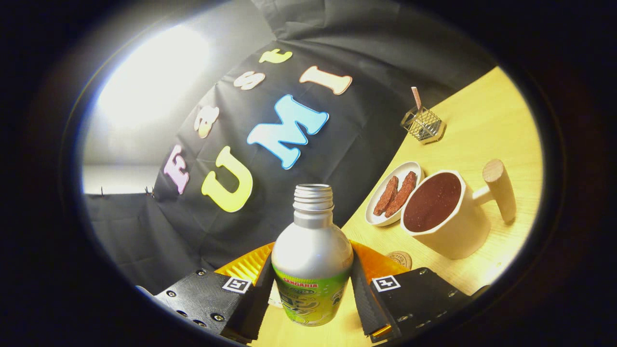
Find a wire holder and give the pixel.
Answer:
(423, 126)

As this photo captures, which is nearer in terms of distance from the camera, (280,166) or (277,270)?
(277,270)

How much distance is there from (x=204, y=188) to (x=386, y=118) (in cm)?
99.4

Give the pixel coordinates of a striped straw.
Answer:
(416, 98)

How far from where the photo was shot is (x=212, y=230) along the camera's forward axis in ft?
2.217

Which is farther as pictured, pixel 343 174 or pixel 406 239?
pixel 343 174

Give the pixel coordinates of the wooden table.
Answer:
(487, 121)

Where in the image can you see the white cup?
(446,217)

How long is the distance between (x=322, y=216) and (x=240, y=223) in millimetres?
702

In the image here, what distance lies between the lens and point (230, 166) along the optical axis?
683mm

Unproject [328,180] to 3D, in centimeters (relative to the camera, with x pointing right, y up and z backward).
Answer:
(5.6, -0.6, -63.7)

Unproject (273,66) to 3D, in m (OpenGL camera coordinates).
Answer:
(-0.244, 0.781, -0.686)

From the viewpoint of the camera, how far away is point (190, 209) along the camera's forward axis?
2.280 feet

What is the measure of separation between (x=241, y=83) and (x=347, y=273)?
106.1cm

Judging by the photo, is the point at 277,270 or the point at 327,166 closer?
the point at 277,270

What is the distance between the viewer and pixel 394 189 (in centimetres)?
38.5

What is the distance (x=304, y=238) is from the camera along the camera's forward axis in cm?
9.8

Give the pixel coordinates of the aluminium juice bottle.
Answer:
[312, 251]

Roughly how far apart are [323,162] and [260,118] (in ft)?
1.289

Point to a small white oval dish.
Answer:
(383, 219)

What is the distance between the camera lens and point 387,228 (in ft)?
1.003

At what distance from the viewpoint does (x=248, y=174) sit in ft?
2.205

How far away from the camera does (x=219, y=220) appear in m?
0.676
